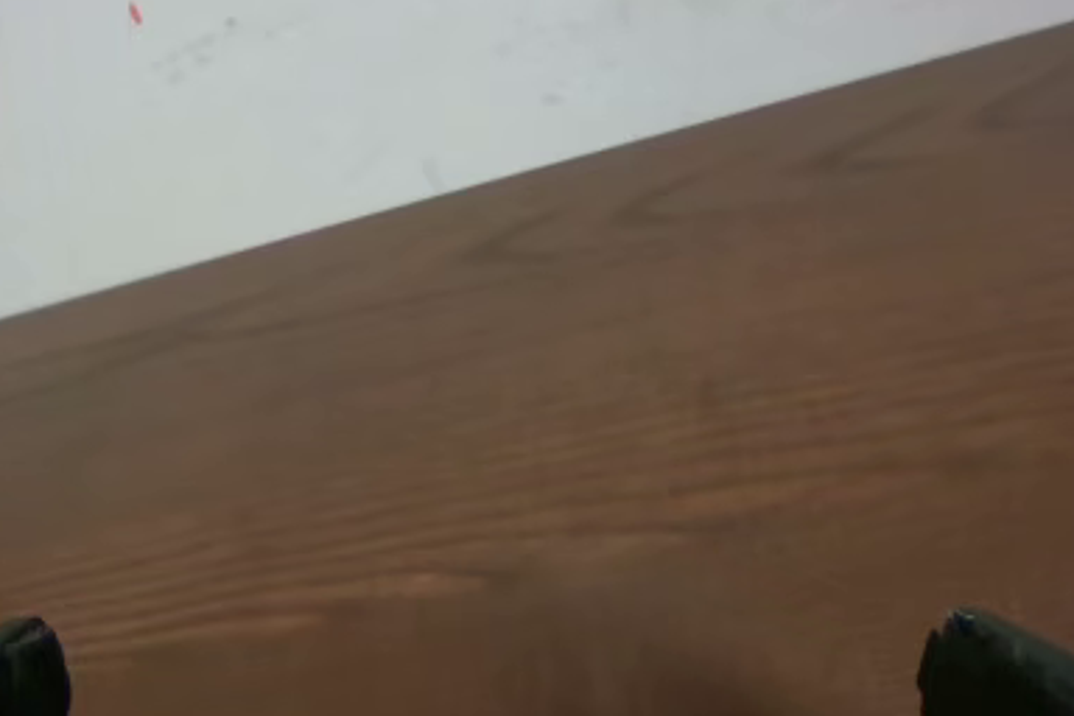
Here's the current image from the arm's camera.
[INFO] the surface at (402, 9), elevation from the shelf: 122 mm
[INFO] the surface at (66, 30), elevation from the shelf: 167 mm
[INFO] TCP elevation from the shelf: 160 mm
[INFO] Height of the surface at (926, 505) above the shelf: 0 mm
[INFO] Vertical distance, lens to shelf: 237 mm
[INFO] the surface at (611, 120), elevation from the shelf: 19 mm
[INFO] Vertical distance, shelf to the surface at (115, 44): 152 mm
